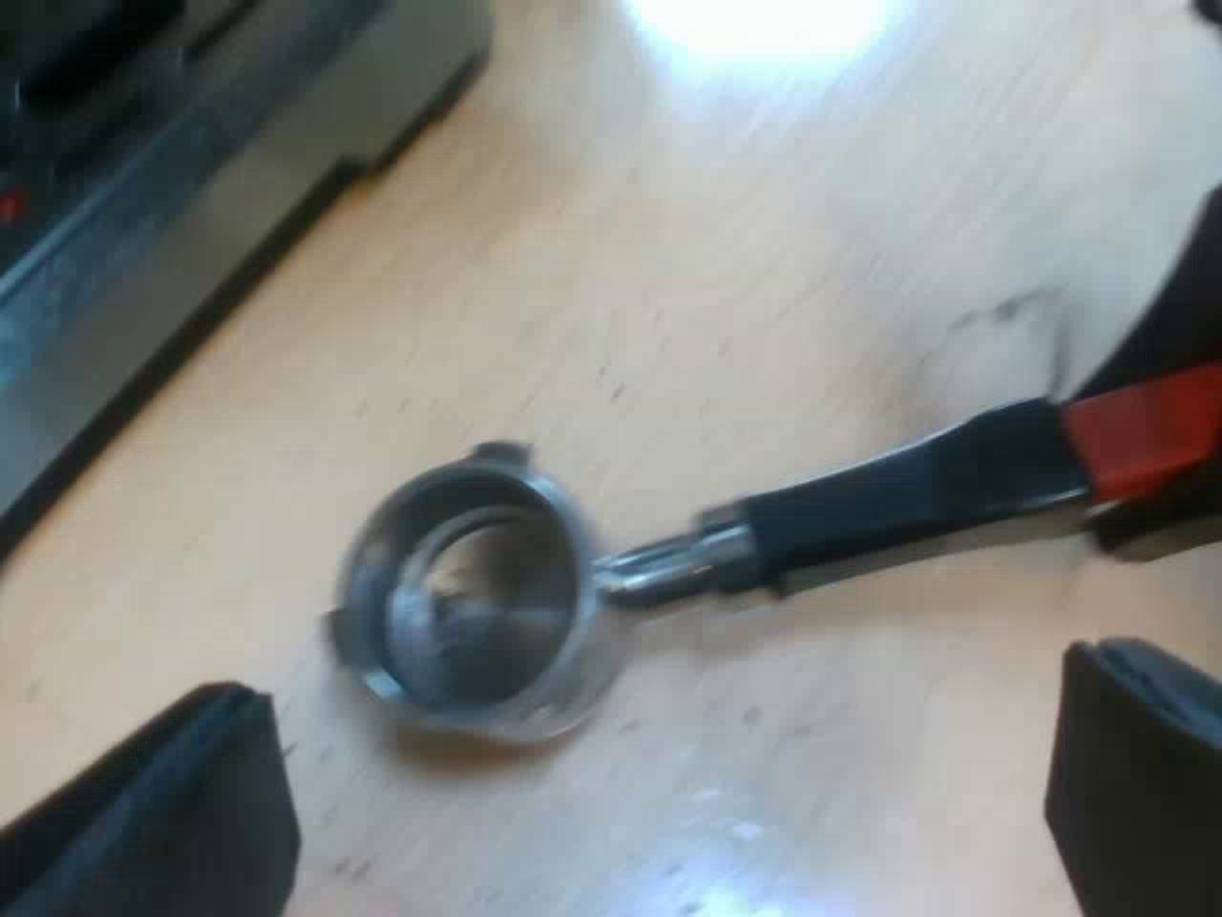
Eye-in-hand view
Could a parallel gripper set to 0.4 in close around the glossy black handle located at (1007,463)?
No.
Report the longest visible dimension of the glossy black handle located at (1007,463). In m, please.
~0.070 m.
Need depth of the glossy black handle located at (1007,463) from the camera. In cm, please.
~24.2 cm.
